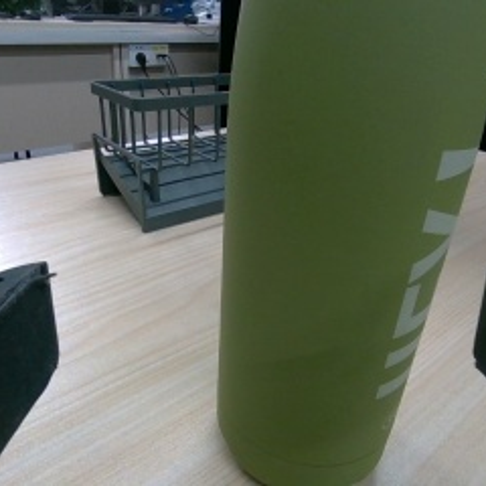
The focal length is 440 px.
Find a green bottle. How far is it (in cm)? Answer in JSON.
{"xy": [363, 75], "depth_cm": 9.3}
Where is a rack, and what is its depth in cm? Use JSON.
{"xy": [173, 148], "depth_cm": 47.4}
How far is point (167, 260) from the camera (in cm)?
31.8
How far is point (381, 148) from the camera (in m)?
0.098
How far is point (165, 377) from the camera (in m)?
0.213
